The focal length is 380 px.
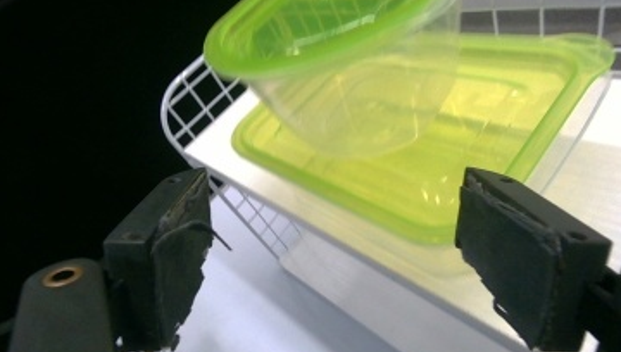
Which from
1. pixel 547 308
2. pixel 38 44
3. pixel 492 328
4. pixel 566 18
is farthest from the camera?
pixel 566 18

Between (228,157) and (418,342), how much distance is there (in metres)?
0.225

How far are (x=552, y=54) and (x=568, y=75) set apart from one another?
13 mm

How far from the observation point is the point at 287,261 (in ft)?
1.452

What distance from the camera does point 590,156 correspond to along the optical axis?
169 mm

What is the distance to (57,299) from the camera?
59 mm

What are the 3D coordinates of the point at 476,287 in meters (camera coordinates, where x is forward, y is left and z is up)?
(0.152, -0.067, -0.045)

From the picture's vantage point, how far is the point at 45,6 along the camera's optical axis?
0.893m

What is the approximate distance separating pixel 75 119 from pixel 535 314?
119.7 centimetres

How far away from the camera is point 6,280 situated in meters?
1.046

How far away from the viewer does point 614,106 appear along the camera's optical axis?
181 millimetres

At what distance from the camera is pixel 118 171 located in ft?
3.782

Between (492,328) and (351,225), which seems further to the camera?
(351,225)

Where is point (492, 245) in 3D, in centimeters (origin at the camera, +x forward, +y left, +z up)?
(8.3, -4.0, -1.5)

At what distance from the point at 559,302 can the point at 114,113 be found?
3.991ft

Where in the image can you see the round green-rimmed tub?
[344, 33]

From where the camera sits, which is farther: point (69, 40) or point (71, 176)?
point (71, 176)

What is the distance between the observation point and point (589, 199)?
0.158 m

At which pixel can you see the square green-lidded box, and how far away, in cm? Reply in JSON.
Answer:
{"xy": [456, 126], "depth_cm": 15.9}
